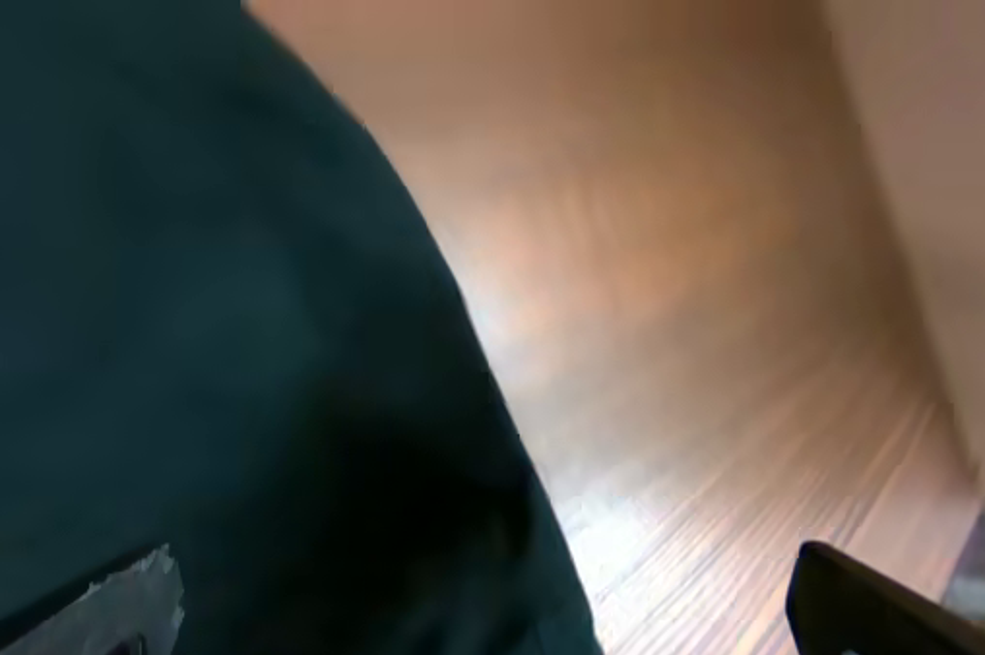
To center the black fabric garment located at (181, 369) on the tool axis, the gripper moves 4.5 inches left and 1.4 inches down.
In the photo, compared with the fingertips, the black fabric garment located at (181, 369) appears higher.
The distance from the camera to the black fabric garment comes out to 9.1 inches.
